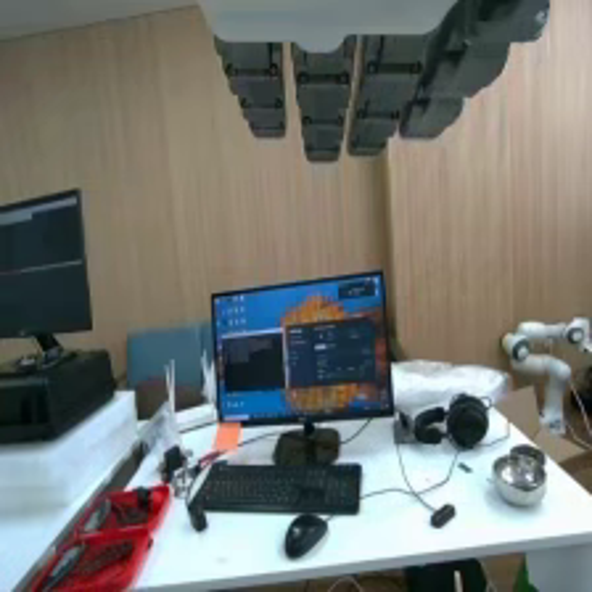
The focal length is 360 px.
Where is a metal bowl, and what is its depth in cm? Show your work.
Position in the image: (519, 479)
Opposite edges: (495, 481), (545, 481)
Apparent size = 545 - 495 = 50 px
Physical size ≈ 10.8 cm
Distance = focal length · physical size / apparent size = 360 · 10.8 / 50 = 77.8 cm
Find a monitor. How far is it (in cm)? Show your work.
Position in the image: (310, 355)
Opposite edges: (217, 362), (386, 350)
Apparent size = √((386 - 217)² + (362 - 350)²) = 169 px
Physical size ≈ 52.7 cm
Distance = focal length · physical size / apparent size = 360 · 52.7 / 169 = 112.3 cm
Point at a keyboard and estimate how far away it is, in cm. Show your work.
Position in the image: (331, 490)
Opposite edges: (202, 487), (358, 490)
Apparent size = √((358 - 202)² + (490 - 487)²) = 156 px
Physical size ≈ 43.3 cm
Distance = focal length · physical size / apparent size = 360 · 43.3 / 156 = 99.9 cm
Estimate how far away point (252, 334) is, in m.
1.143
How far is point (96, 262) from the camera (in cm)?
286.0
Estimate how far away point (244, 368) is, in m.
1.146
